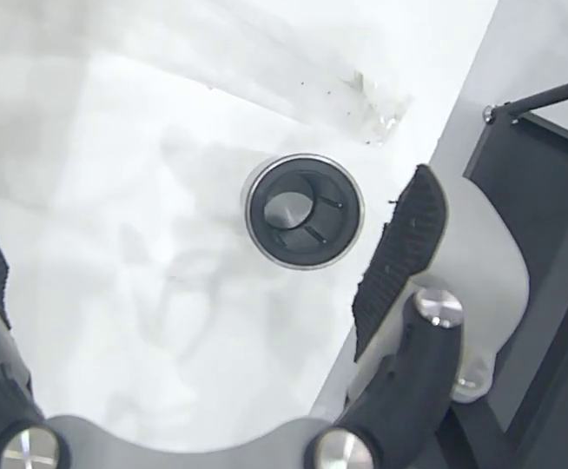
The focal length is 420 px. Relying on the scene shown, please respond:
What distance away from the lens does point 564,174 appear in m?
0.834

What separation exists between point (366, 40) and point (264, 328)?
0.182 meters

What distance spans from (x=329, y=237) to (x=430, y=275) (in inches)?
4.39

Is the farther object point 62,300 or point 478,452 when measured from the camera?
point 62,300

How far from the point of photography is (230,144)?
243mm

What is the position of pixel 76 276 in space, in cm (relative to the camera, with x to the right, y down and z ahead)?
(-13.1, 2.8, 24.8)

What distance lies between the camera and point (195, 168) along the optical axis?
24.3 cm

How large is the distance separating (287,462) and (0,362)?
5.1 cm

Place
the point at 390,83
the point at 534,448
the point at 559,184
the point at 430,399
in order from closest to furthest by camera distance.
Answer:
1. the point at 430,399
2. the point at 390,83
3. the point at 534,448
4. the point at 559,184

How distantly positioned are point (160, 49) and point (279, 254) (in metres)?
0.145

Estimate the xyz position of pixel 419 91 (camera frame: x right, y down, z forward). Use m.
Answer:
(0.078, -0.082, 0.246)

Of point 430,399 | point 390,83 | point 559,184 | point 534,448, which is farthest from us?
point 559,184

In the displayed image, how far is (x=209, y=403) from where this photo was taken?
26.8cm

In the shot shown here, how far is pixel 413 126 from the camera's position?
0.817 feet

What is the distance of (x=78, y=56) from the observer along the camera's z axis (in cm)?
22.6

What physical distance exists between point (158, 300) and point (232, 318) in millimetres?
47

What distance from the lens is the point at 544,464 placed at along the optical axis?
510 millimetres

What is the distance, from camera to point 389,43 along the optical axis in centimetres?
24.0

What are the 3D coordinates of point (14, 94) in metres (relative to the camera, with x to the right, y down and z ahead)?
(-0.169, -0.086, 0.226)

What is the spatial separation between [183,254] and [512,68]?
33.53 inches

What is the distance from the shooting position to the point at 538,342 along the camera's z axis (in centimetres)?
87.3

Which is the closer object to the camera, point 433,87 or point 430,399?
point 430,399
